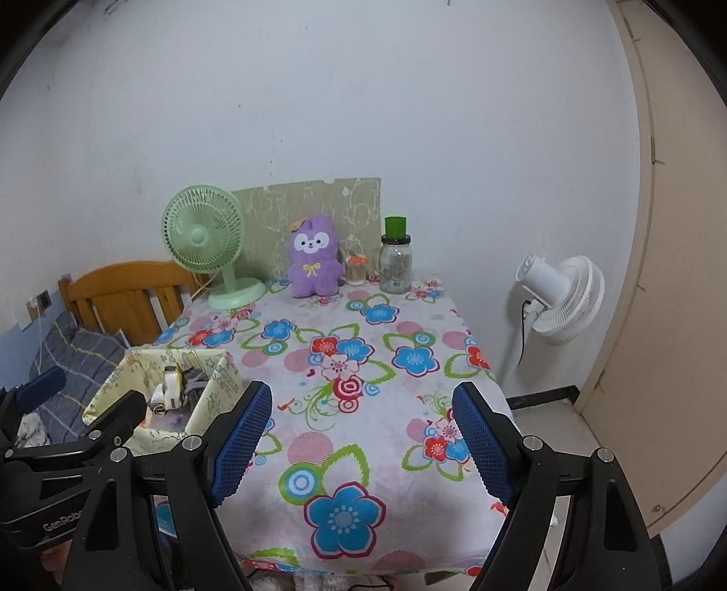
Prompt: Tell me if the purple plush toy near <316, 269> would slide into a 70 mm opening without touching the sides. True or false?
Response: False.

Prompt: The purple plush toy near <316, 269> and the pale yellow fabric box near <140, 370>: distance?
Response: 469 mm.

